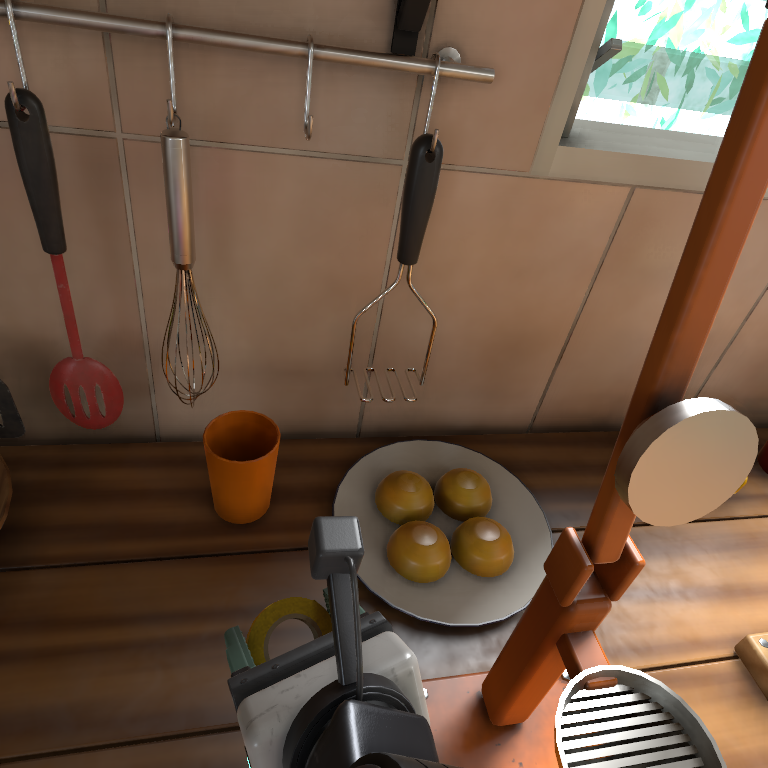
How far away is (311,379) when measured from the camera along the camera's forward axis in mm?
689

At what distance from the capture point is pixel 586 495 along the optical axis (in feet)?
2.40

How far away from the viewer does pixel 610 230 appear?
632 mm

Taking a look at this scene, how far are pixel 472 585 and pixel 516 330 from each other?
30.2 cm

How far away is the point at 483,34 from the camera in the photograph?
0.48 m

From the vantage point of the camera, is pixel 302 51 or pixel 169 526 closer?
pixel 302 51

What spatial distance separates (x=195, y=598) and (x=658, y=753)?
0.40m

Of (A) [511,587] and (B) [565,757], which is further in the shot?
(A) [511,587]

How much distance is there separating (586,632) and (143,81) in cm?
53.0

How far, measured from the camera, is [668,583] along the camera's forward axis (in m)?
0.64

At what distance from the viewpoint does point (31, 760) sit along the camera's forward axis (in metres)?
0.43

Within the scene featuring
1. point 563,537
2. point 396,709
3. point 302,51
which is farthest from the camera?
point 302,51

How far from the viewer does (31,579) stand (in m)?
0.54

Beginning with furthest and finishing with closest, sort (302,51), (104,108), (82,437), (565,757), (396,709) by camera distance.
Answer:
(82,437) > (104,108) > (302,51) > (565,757) > (396,709)

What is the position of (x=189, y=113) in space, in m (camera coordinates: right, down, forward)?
(-0.163, -0.226, 0.480)

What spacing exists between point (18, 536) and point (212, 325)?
0.28 metres

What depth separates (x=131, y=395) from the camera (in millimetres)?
655

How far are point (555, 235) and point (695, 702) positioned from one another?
0.48 m

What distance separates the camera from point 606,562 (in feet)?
1.18

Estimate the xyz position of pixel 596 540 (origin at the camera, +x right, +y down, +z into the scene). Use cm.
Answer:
(13.0, 9.6, 35.0)

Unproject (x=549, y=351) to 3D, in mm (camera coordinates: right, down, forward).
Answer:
(211, -42, 733)

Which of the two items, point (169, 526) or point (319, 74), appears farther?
point (169, 526)

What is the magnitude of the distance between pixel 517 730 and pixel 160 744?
0.956 feet
